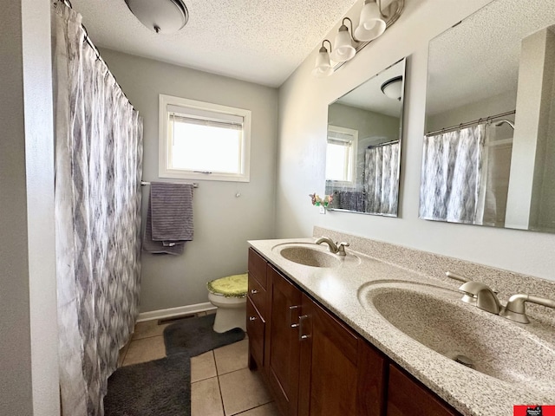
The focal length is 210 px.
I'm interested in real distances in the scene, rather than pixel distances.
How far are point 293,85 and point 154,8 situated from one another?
1.19 meters

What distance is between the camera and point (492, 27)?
0.75 metres

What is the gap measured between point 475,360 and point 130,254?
201 cm

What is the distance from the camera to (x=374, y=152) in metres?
1.25

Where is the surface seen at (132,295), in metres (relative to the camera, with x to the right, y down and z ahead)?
(-1.19, 0.72, 1.73)

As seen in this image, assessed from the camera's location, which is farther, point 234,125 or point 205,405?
point 234,125

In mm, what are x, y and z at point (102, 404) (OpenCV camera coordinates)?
(-888, 998, 1077)

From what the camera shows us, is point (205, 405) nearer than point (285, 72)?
Yes

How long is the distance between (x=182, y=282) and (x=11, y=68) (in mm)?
1975

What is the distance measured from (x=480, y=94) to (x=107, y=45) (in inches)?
99.1

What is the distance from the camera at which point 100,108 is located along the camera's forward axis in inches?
43.2

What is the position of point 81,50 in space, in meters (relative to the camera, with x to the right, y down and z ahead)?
(-0.81, -0.65, 0.88)

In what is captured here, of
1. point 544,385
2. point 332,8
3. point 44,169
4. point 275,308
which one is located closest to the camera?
point 544,385

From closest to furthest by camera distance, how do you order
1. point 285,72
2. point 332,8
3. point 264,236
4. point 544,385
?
1. point 544,385
2. point 332,8
3. point 285,72
4. point 264,236

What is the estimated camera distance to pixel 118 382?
1316mm

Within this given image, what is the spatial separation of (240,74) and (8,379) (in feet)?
7.84

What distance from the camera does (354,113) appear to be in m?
1.39

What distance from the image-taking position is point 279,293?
3.43 feet

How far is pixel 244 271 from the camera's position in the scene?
7.80 feet

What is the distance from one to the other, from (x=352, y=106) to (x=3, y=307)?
5.59ft

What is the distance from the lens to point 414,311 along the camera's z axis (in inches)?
30.0

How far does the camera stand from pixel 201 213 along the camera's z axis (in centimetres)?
216

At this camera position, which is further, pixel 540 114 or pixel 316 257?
pixel 316 257
